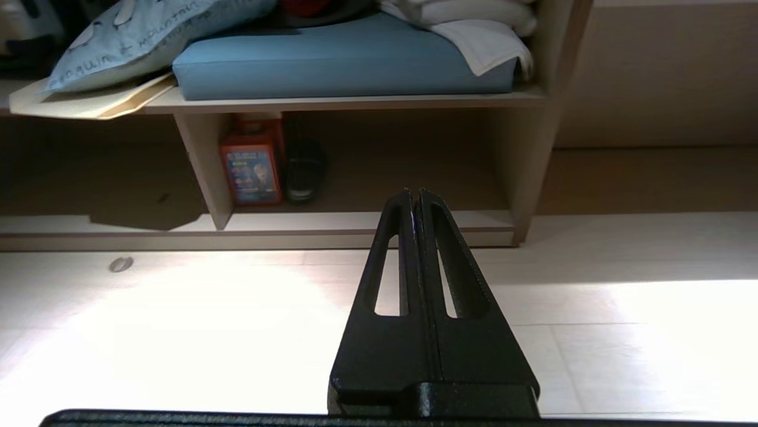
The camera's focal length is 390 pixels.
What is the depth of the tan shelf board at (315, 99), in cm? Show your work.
Actual size ≈ 83.7 cm
Edge pixels: (153, 100), (544, 99)
Size in the image = √((544 − 153)² + (100 − 99)²) = 391 px
Depth = focal length × actual size / size in the image = 390 × 83.7 / 391 = 83.5 cm
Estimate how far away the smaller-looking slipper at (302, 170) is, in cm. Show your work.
Actual size ≈ 11.4 cm
Edge pixels: (287, 170), (325, 171)
Size in the image = √((325 − 287)² + (171 − 170)²) = 38 px
Depth = focal length × actual size / size in the image = 390 × 11.4 / 38 = 117.0 cm
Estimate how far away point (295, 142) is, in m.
1.194
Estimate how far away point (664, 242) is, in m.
1.063
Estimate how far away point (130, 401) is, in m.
0.745
